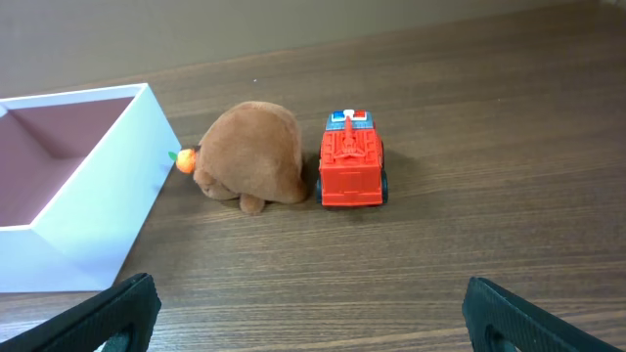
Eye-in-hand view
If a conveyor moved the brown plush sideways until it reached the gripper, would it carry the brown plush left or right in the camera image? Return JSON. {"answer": "right"}
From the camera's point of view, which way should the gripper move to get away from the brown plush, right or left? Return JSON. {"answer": "right"}
